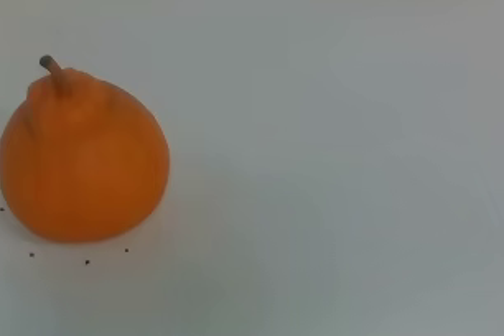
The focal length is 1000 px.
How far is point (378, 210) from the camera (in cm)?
53.2
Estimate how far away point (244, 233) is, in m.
0.523
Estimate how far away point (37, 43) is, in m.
0.640
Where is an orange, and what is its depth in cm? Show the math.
Pixel: (84, 163)
Edges: (6, 126), (158, 201)
Span in the image = sqrt((158 - 6)**2 + (201 - 126)**2) = 169 px
Real span ~ 8.3 cm
Depth = focal length * real span / span in the image = 1000 * 8.3 / 169 = 49.1 cm
